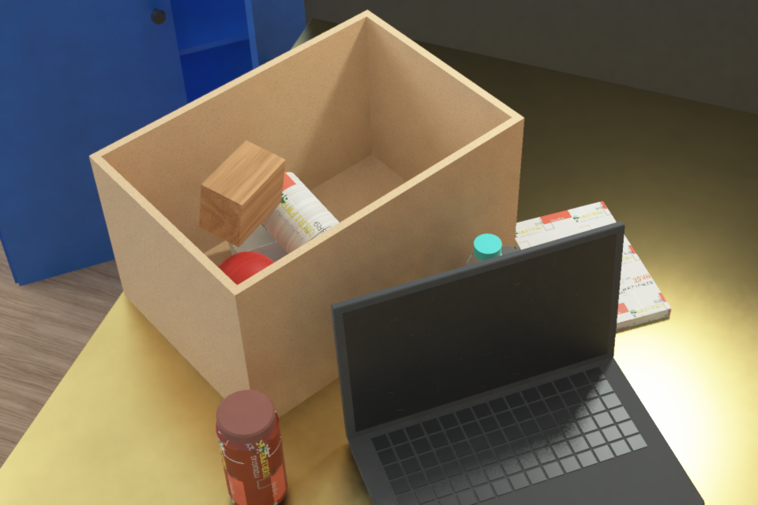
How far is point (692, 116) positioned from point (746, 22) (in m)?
0.15

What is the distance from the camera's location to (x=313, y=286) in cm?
127.9

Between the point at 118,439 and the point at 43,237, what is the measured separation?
4.432 ft

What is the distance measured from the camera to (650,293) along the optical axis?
1465 mm

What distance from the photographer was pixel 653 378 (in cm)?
139.8

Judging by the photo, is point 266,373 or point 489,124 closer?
point 266,373

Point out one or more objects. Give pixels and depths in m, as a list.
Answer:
- jar (251, 448): 1.209 m

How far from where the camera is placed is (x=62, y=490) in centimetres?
131.8

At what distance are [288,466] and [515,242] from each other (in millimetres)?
405

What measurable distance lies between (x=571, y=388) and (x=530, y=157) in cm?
38.1

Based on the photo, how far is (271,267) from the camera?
1.23 meters

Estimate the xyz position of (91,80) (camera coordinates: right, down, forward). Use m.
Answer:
(-0.540, -0.322, 2.405)

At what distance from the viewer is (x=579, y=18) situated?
66.59 inches

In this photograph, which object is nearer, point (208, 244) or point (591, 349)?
point (591, 349)

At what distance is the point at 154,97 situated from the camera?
97.84 inches

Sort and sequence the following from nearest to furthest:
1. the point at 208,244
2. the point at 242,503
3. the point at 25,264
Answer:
the point at 242,503 → the point at 208,244 → the point at 25,264

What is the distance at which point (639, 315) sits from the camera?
144.3 centimetres

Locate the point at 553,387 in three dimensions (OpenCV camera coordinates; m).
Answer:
(0.187, 0.145, 1.376)
